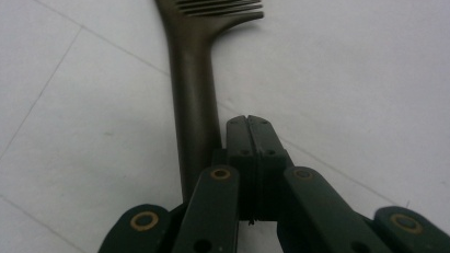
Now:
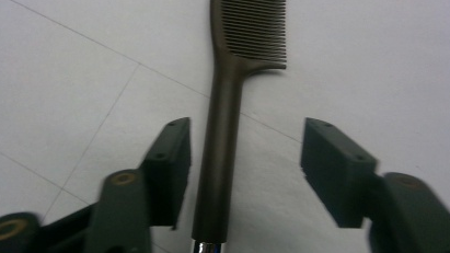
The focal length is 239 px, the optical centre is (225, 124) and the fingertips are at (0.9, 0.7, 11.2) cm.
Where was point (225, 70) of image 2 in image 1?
[182, 41]
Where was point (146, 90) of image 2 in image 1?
[89, 63]
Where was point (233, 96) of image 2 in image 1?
[202, 75]
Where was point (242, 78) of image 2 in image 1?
[208, 45]
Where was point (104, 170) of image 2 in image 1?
[36, 163]
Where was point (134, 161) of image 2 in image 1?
[72, 155]
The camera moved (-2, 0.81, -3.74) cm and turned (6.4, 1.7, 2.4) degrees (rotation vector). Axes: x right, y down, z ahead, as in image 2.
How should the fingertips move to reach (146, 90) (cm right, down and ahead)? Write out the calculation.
Same point in image 1: (89, 63)
Lens distortion: small
With the camera's turn undone = (89, 63) rotated by (-6.4, -1.7, -2.4) degrees = (81, 96)
Shift in x = 81 − 146 = -65 px
Pixels from centre = 81 − 225 = -144 px
Depth = (focal length × move right − pixels from centre × move ahead) ÷ shift = (239 × (-2) − (-144) × (-3.74)) ÷ (-65) = (-478 − 538.56) ÷ (-65) = -1016.56 ÷ (-65) = 15.6 cm
Right of the camera = (x − centre x) × depth ÷ focal length = (146 − 225) × 15.6 ÷ 239 = -5.2 cm
Down from the camera = (y − centre y) × depth ÷ focal length = (90 − 124) × 15.6 ÷ 239 = -2.2 cm
Offset = (right, down, depth) − fingertips = (-5.2, -2.2, 15.6) − (0.9, 0.7, 11.2) = (-6.1, -2.9, 4.4) cm
Between the fingers? no
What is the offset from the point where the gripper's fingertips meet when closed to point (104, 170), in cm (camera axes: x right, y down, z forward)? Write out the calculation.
Same point in image 1: (36, 163)
Lens distortion: small
With the camera's turn undone = (36, 163) rotated by (-6.4, -1.7, -2.4) degrees = (21, 201)
Shift in x = 21 − 104 = -83 px
Pixels from centre = 21 − 225 = -204 px
Depth = (focal length × move right − pixels from centre × move ahead) ÷ shift = (239 × (-2) − (-204) × (-3.74)) ÷ (-83) = (-478 − 762.96) ÷ (-83) = -1240.96 ÷ (-83) = 15.0 cm
Right of the camera = (x − centre x) × depth ÷ focal length = (104 − 225) × 15.0 ÷ 239 = -7.6 cm
Down from the camera = (y − centre y) × depth ÷ focal length = (170 − 124) × 15.0 ÷ 239 = 2.9 cm
Offset = (right, down, depth) − fingertips = (-7.6, 2.9, 15.0) − (0.9, 0.7, 11.2) = (-8.5, 2.2, 3.8) cm
Between the fingers? no
